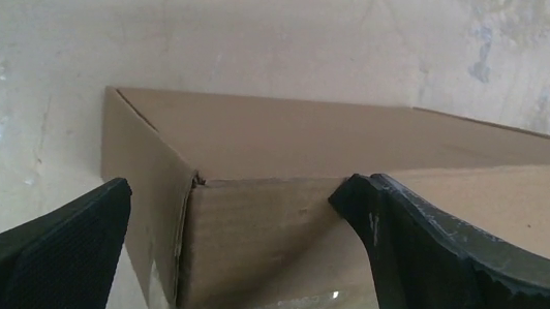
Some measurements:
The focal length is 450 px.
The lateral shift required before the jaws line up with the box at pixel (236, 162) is 5 mm left.
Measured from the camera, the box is 146 mm away.
